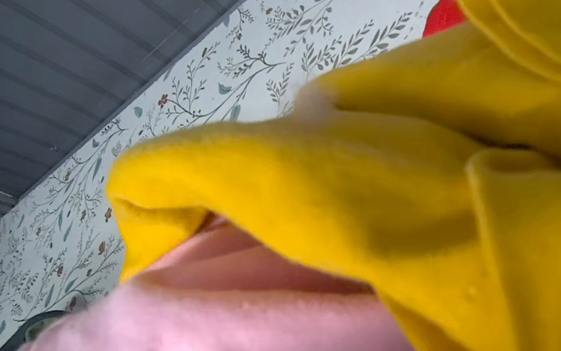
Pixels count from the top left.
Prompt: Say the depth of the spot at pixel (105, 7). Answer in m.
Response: 0.578m

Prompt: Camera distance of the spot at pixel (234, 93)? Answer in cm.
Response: 45.5cm

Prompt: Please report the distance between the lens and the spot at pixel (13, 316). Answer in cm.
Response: 68.0cm

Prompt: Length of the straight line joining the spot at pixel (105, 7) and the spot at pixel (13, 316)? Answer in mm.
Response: 423mm

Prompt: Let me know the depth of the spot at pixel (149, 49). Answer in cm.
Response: 62.6cm

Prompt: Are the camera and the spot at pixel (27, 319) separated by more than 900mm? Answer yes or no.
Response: No

